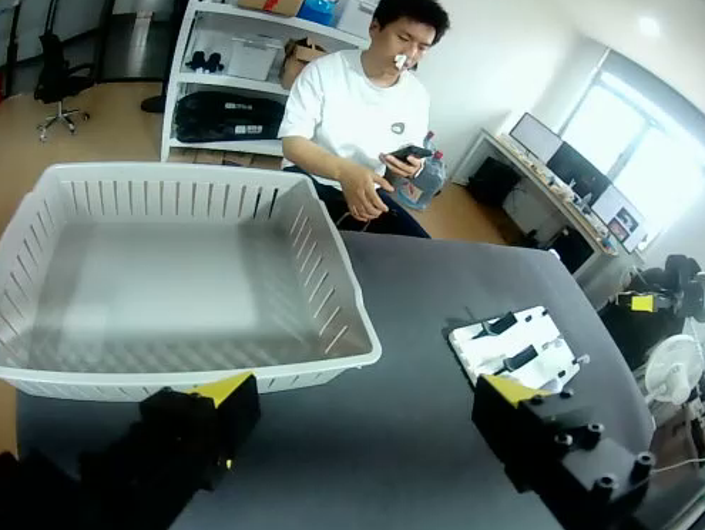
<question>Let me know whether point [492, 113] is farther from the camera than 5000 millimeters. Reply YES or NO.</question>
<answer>NO.</answer>
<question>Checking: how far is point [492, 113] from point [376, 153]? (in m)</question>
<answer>About 2.425 meters.</answer>
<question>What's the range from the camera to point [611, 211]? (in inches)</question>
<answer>About 73.1 inches.</answer>
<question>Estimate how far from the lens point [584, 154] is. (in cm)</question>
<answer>About 231.5 centimeters.</answer>
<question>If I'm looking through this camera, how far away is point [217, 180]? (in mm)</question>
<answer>About 313 millimeters.</answer>
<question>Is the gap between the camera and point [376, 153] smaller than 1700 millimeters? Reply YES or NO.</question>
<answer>YES.</answer>
